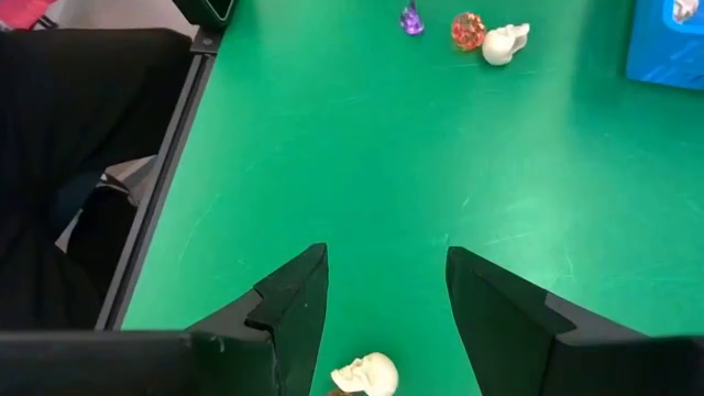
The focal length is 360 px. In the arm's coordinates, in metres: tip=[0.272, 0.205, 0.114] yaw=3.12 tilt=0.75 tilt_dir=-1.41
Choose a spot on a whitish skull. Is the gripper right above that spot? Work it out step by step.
Whitish skull: pixel (505, 41)
Where the gripper would land: (403, 296)
Error right in the image ≈ 0.073 m
Error up in the image ≈ 0.155 m
Image right, in the arm's axes = (cos(yaw), sin(yaw)) = (cos(3.12), sin(3.12)) = (-1.000, 0.022)
Image up, in the arm's axes = (-sin(yaw), cos(yaw)) = (-0.022, -1.000)
Move = error right × image right + error up × image up = 0.073 × (-1.000, 0.022) + 0.155 × (-0.022, -1.000) = (-0.076, -0.153) m
New position = tip + move = (0.272, 0.205) + (-0.076, -0.153) = (0.196, 0.052) m
Length of the move = √((-0.076)² + (-0.153)²) = 0.171 m
Lined up (within 0.02 m)? 0.171 ≥ 0.02, so no
